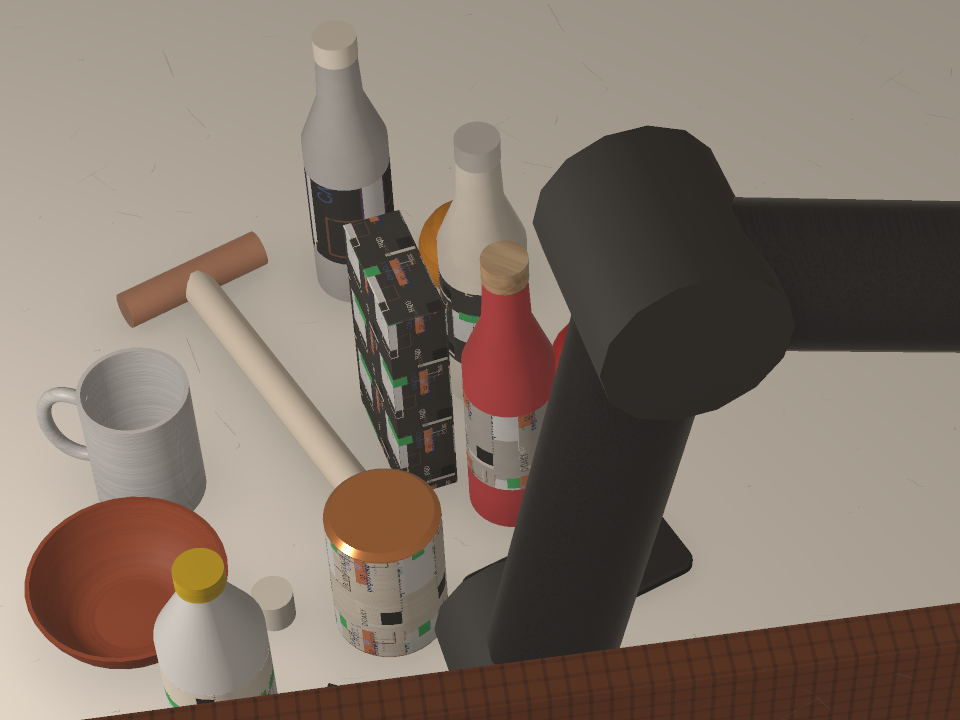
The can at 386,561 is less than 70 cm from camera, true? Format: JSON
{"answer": false}
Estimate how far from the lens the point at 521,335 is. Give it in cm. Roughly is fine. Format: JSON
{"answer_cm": 163}
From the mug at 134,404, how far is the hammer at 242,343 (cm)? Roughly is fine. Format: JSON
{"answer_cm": 10}
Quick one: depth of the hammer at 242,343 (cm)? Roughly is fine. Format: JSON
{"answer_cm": 184}
